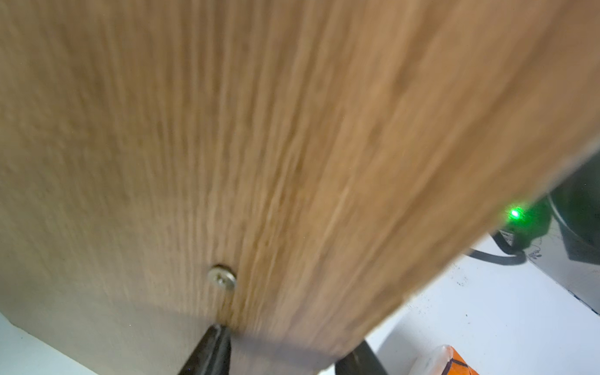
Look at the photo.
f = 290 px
Is it the case that the spot at [453, 341] lies farther from the camera than the spot at [35, 347]? Answer yes or no.
Yes
Between the spot at [30, 140] and the spot at [315, 358], which is further from where the shot was taken? Tell me briefly.
The more distant is the spot at [315, 358].
I wonder if the spot at [9, 333] is further away from the camera than the spot at [538, 286]. Answer yes or no.
No
How far does the spot at [251, 326] lie from the point of view of this shot? Tell me briefly.
Depth: 3.6 in.
Say how far the spot at [315, 358] is from the spot at [35, 347]. Tell me briefly.
My estimate is 14.5 in.
